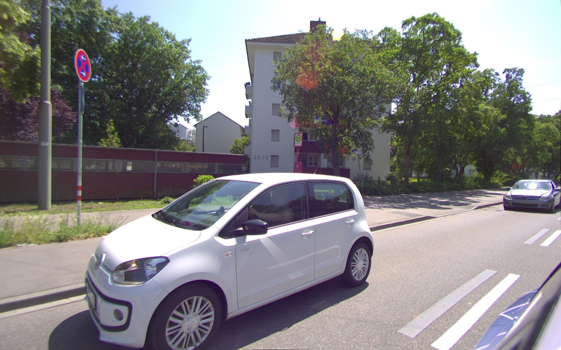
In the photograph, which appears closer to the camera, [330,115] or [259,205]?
[259,205]

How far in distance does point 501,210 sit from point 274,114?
21.9 m

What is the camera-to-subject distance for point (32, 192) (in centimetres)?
1120

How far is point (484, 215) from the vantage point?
452 inches

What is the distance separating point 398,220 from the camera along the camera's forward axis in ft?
29.2

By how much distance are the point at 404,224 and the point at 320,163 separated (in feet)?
72.0

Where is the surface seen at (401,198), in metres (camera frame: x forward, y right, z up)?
(16.01, 6.85, -1.44)

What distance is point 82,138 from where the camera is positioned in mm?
35028

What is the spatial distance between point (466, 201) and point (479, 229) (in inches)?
335

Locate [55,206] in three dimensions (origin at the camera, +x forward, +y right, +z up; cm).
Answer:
(1087, -830, -126)

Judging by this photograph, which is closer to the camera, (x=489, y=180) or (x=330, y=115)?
(x=330, y=115)

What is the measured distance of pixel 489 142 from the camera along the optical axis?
31.7 meters

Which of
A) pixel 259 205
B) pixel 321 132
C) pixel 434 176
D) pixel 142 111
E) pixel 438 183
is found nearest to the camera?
pixel 259 205

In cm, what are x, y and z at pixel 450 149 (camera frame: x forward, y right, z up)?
(2427, 1459, 177)

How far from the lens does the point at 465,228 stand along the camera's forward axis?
831 cm

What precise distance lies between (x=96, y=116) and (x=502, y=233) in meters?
47.8

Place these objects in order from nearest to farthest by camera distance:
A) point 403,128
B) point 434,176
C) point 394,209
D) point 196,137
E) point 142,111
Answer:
point 394,209, point 403,128, point 434,176, point 142,111, point 196,137

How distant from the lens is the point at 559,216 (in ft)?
36.5

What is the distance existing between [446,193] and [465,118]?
5.54 metres

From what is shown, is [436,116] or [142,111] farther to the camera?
[142,111]

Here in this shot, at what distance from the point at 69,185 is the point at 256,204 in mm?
10997

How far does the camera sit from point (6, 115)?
18237 mm

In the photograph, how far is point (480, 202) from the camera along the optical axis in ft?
50.2
